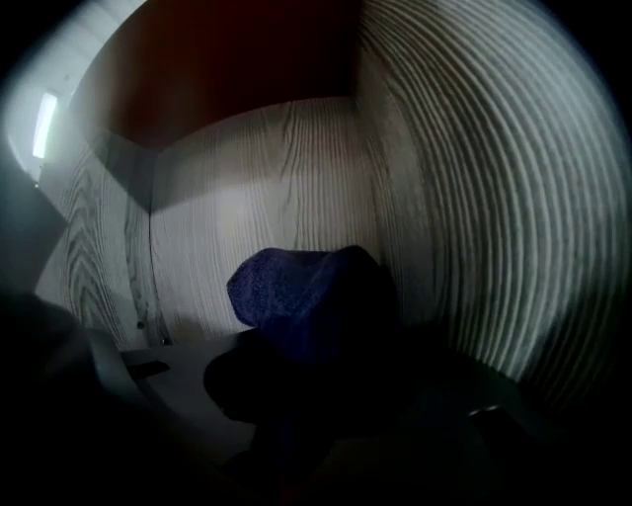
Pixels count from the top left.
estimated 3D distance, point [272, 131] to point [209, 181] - 0.073m
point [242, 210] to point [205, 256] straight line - 0.055m
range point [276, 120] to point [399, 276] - 0.173m
